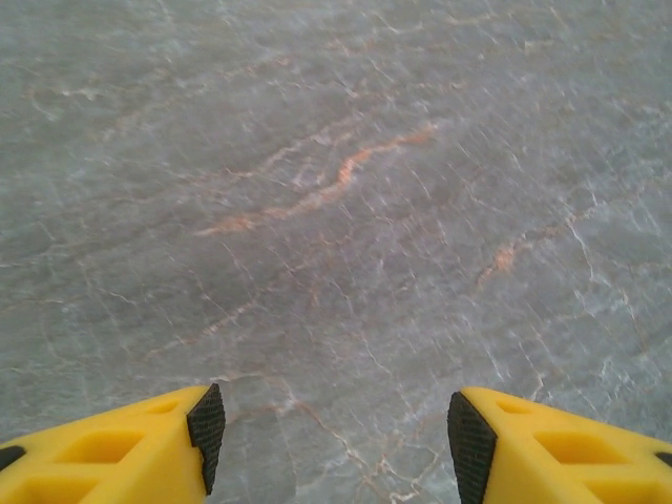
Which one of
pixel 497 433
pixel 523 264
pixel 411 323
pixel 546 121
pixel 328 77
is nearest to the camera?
pixel 497 433

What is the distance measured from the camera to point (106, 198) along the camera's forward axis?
0.226m

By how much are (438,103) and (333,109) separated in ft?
0.265

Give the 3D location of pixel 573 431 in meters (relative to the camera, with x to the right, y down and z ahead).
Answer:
(0.041, 0.030, 0.070)

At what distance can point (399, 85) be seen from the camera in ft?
0.988

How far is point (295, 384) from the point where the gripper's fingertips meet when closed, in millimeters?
118

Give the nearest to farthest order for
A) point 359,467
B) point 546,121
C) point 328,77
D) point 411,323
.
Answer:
point 359,467, point 411,323, point 328,77, point 546,121

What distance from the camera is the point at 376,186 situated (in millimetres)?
262

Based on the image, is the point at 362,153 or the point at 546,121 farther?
the point at 546,121

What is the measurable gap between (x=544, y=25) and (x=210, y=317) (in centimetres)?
37.7

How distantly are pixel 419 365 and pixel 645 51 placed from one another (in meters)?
0.377

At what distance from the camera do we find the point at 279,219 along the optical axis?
24.0cm

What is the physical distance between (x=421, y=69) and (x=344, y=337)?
21.5cm

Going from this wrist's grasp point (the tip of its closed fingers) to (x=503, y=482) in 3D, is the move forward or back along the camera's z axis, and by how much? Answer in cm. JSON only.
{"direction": "back", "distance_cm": 2.7}

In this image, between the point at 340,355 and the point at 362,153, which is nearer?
the point at 340,355

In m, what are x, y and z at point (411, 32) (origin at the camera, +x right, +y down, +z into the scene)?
(0.064, -0.176, 0.327)

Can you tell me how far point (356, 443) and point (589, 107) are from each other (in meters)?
0.317

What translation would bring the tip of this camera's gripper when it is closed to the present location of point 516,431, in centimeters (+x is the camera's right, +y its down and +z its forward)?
(3.0, -0.5, -2.5)

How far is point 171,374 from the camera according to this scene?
0.647ft

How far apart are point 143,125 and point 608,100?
360mm

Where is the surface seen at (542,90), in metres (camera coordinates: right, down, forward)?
(0.170, -0.130, 0.329)

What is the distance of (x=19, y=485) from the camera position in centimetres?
5.5

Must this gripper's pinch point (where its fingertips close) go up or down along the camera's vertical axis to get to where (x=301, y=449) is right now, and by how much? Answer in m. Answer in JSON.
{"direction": "down", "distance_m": 0.059}

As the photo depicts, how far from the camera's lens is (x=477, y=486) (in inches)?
3.04

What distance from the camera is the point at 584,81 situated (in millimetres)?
344

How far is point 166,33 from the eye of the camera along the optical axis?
0.280 meters

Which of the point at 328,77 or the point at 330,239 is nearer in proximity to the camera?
the point at 330,239
